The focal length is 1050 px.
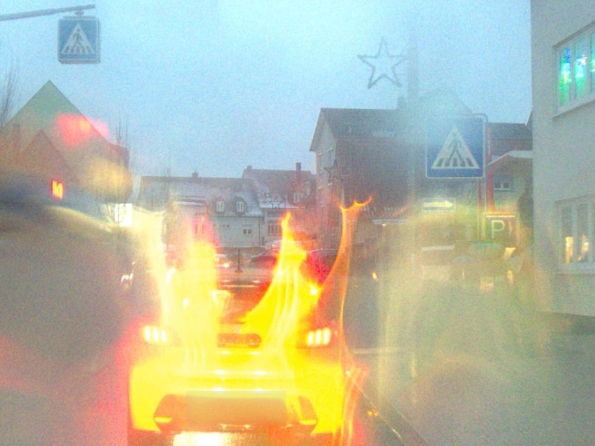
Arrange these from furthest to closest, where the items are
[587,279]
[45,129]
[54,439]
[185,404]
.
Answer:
[45,129], [587,279], [54,439], [185,404]

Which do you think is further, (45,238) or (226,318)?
(45,238)

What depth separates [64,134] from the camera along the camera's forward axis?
249ft

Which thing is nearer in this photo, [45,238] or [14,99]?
[14,99]

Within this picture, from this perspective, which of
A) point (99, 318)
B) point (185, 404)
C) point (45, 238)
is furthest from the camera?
point (45, 238)

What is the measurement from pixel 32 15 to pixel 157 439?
13.7 m

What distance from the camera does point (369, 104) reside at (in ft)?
44.4

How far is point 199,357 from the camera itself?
25.0 feet

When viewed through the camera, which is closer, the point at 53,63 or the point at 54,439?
the point at 54,439

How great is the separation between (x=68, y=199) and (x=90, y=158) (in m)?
29.0

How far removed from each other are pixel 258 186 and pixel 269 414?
1576 mm

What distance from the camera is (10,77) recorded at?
19748 millimetres

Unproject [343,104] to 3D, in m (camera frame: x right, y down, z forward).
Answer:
(0.57, -1.45, 13.53)

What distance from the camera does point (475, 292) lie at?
967 inches

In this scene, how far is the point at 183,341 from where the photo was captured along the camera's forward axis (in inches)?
302

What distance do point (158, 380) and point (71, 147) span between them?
70.3m

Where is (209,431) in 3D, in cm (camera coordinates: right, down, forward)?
(-64, 143, 752)

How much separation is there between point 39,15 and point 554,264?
10607 millimetres

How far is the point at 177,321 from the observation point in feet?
25.1

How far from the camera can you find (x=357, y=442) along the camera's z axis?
763 centimetres

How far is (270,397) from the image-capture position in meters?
7.57

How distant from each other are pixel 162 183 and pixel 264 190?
2205 inches

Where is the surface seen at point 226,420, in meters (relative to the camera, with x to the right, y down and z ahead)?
(-0.51, 1.35, 7.51)
